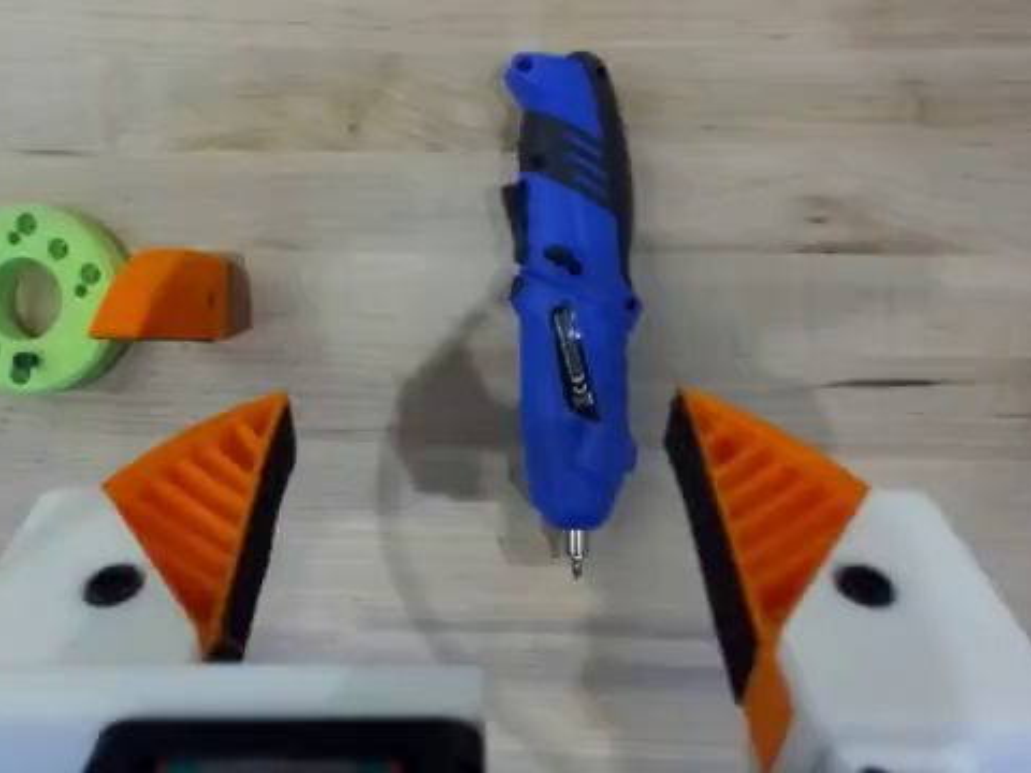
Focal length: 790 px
Sanity check: how long is the blue screwdriver at (572, 303) really? 0.201 meters
teleop here, will the blue screwdriver at (572, 303) fit between the pads at 0.088 meters open? Yes or no? yes
